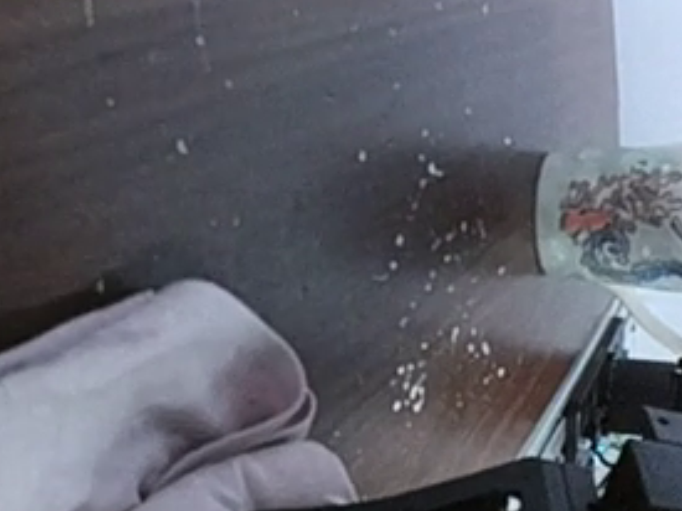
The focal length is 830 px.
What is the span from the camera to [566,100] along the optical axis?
535mm

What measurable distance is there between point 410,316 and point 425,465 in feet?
0.22

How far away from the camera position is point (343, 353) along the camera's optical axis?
0.26 meters

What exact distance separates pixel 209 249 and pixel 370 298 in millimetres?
93

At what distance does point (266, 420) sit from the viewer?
194 millimetres

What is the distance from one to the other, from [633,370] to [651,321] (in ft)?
0.51

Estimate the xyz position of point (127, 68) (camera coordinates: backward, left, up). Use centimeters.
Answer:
(-17.0, 4.5, 4.0)

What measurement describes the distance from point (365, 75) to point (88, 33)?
12.6 cm

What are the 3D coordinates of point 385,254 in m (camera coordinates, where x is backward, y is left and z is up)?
(-0.288, -0.015, 0.000)

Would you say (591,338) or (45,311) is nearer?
(45,311)

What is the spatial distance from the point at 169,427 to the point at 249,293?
5.0 cm

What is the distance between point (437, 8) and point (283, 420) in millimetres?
197

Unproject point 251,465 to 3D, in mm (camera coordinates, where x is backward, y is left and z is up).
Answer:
(-183, 20, -47)

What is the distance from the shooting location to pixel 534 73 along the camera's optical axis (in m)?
0.46

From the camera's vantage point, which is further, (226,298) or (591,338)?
(591,338)

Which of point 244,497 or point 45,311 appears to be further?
point 244,497

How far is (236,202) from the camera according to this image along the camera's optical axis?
0.21m

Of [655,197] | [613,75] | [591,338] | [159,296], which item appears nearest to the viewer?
[159,296]

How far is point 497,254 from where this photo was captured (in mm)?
403

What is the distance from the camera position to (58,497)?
0.15 meters

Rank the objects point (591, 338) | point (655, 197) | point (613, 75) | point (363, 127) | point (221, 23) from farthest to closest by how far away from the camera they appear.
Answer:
point (613, 75) → point (591, 338) → point (655, 197) → point (363, 127) → point (221, 23)

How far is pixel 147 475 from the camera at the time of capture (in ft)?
0.55

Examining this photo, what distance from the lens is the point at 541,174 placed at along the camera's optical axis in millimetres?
472
